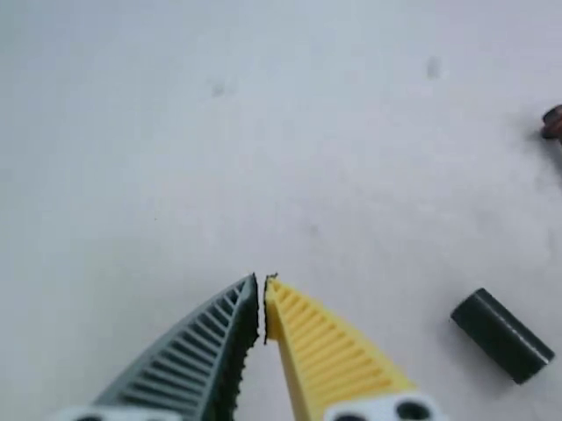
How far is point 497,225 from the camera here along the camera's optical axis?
0.20m

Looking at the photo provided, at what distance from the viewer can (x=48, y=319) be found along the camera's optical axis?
22.8 cm

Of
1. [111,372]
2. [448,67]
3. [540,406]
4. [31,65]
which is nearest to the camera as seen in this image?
[540,406]

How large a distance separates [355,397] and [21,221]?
0.890 ft

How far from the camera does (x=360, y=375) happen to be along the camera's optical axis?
0.09m

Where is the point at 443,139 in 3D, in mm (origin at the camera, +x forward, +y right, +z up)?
(226, 92, 42)

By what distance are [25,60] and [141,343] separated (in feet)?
1.02

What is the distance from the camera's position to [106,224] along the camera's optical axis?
0.25 m

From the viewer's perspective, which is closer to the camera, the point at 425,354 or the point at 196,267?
the point at 425,354

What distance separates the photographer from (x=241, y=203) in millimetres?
235

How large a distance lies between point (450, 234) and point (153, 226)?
168mm

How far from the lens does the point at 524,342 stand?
153mm

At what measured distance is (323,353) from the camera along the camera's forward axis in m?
0.10

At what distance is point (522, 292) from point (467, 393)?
0.05 metres

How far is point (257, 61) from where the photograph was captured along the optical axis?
290 mm

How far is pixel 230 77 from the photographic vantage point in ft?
0.95

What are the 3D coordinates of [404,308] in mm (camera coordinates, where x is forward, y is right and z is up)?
(188, 58, -45)

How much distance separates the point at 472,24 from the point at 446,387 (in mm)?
225

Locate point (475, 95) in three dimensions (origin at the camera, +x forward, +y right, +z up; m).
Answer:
(0.235, 0.114, 0.069)

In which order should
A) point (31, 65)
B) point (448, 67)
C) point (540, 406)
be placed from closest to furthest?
point (540, 406), point (448, 67), point (31, 65)

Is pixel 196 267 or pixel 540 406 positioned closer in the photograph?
pixel 540 406

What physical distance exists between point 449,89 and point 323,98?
7.6 centimetres

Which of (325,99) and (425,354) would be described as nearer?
(425,354)
